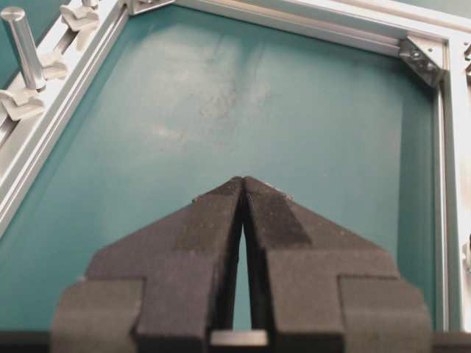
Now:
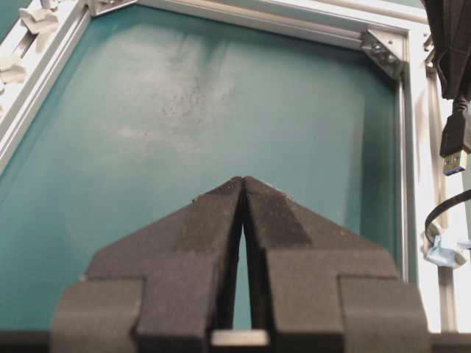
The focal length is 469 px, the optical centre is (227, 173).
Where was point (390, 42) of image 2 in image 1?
[430, 49]
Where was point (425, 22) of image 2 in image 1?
[466, 30]
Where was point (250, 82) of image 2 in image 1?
[286, 86]
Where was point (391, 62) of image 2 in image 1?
[429, 70]
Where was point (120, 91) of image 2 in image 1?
[156, 91]
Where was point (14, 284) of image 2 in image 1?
[50, 280]
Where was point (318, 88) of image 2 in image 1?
[355, 94]
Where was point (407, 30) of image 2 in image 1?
[447, 38]
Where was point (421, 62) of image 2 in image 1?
[462, 71]
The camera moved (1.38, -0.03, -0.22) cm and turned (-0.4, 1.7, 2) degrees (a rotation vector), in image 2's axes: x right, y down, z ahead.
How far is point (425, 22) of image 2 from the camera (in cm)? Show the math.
Same point in image 1: (466, 30)
Lens distortion: small
With the camera's turn undone = (466, 30) rotated by (0.4, -1.7, -2) degrees = (444, 21)
Disparity in x = 444 - 425 = 19 px
Pixels from centre = 444 - 227 = 217 px
Depth = (focal length * move right - pixels from centre * move ahead) / disparity = (469 * 1.38 - 217 * (-0.22)) / 19 = (647.22 - (-47.74)) / 19 = 694.96 / 19 = 36.6 cm
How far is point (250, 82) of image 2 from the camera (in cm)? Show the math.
Same point in image 1: (286, 86)
Lens distortion: small
With the camera's turn undone = (286, 86) rotated by (0.4, -1.7, -2) degrees = (269, 81)
Disparity in x = 269 - 250 = 19 px
Pixels from centre = 269 - 227 = 42 px
Depth = (focal length * move right - pixels from centre * move ahead) / disparity = (469 * 1.38 - 42 * (-0.22)) / 19 = (647.22 - (-9.24)) / 19 = 656.46 / 19 = 34.6 cm
